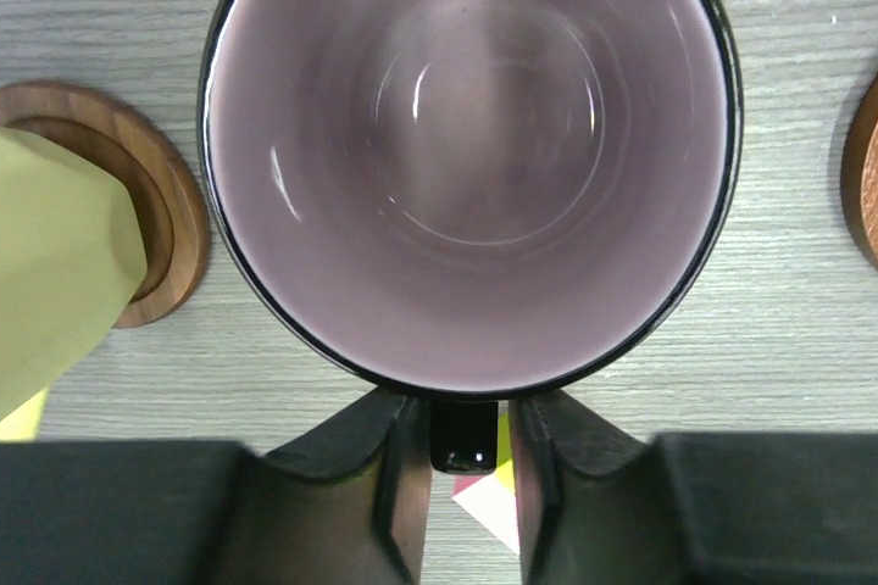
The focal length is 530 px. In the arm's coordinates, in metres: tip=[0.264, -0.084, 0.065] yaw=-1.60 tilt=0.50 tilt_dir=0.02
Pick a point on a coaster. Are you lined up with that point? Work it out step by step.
Coaster: pixel (50, 109)
Spot straight below the gripper: (470, 358)
Error right in the picture: about -0.138 m
Error up in the picture: about 0.067 m
Picture right, in the arm's axes = (cos(yaw), sin(yaw)) = (cos(-1.60), sin(-1.60)) = (-0.029, -1.000)
Picture up, in the arm's axes = (-sin(yaw), cos(yaw)) = (1.000, -0.029)
Move = error right * picture right + error up * picture up = -0.138 * (-0.029, -1.000) + 0.067 * (1.000, -0.029) = (0.071, 0.136) m
Goal = tip + move = (0.264, -0.084) + (0.071, 0.136) = (0.335, 0.052) m
Distance to move = sqrt(0.071^2 + 0.136^2) = 0.153 m
Lined up (within 0.02 m)? 0.153 >= 0.02, so no
